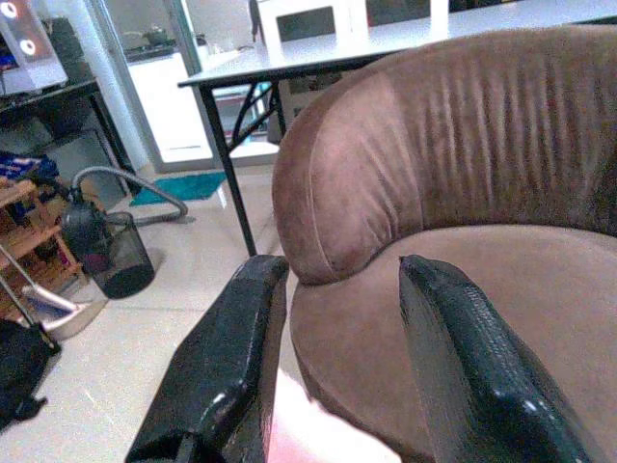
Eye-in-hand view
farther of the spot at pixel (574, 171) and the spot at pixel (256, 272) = The spot at pixel (574, 171)
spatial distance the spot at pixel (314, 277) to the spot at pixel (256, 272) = 0.649 m
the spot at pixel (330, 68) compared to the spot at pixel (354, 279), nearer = The spot at pixel (354, 279)
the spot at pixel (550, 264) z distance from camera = 0.658 m
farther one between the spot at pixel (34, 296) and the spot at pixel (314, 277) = The spot at pixel (34, 296)
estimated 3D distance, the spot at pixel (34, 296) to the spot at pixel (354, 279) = 1.145 m
